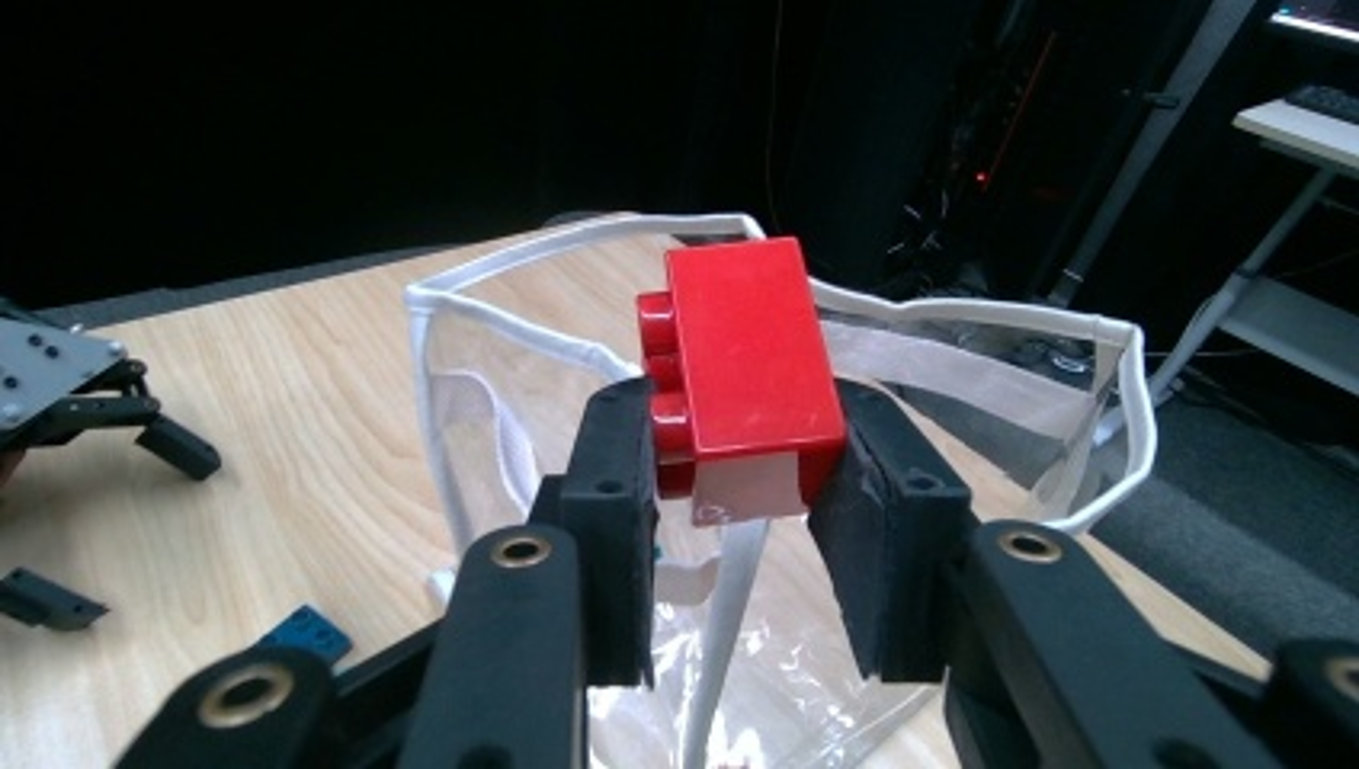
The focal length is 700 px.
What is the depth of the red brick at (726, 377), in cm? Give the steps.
Real span ~ 2.5 cm
Endpoints: (657, 387), (828, 364)
Span in the image = sqrt((828 - 657)**2 + (387 - 364)**2) = 173 px
Distance = focal length * real span / span in the image = 700 * 2.5 / 173 = 10.1 cm
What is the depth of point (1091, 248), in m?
1.917
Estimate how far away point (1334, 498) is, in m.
1.576
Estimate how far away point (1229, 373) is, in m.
1.786
